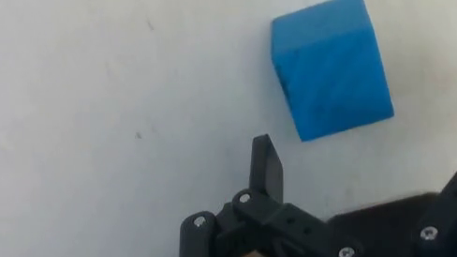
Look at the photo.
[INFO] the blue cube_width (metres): 0.048
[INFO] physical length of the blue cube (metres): 0.067
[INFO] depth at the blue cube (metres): 0.261
